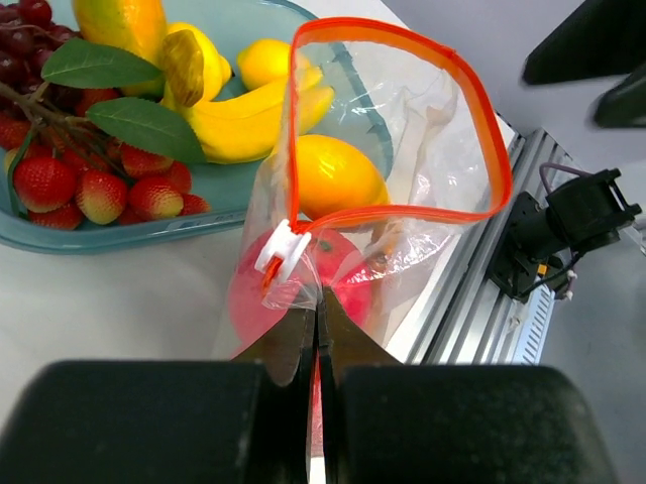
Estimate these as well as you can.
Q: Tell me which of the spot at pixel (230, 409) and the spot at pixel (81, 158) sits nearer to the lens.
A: spot at pixel (230, 409)
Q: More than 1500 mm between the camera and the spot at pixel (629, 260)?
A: no
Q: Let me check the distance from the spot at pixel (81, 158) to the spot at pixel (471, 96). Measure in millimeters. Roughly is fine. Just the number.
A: 275
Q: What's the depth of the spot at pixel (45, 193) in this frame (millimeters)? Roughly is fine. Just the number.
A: 262
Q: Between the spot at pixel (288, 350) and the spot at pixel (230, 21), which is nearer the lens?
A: spot at pixel (288, 350)
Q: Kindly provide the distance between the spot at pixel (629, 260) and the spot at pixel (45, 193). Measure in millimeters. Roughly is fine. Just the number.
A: 862
